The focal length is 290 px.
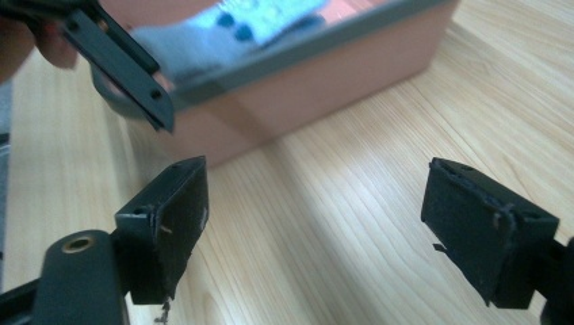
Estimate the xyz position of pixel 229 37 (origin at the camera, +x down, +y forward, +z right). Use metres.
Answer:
(-0.086, 0.199, -0.038)

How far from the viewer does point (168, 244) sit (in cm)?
6.6

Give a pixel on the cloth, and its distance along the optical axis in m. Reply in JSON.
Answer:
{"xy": [271, 16], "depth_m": 0.204}

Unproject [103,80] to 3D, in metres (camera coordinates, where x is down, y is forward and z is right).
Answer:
(-0.046, 0.162, -0.101)

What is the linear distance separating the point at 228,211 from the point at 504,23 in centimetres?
31.5

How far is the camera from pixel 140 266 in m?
0.06

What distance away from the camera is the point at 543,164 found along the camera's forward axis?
20.3 cm

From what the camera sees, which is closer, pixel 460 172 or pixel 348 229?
pixel 460 172

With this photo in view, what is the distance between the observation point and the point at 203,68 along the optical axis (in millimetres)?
185

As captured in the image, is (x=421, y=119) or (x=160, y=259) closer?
(x=160, y=259)

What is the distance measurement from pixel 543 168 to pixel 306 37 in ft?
0.61

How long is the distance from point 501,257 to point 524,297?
0.036 ft

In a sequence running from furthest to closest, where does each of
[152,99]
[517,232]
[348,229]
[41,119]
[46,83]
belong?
[46,83] → [41,119] → [348,229] → [152,99] → [517,232]

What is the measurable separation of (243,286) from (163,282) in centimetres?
13.0

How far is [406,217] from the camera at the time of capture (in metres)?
0.19

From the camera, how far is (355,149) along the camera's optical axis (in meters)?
0.23

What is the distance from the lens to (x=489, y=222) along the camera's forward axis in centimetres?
6.7

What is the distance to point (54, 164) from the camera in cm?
24.8
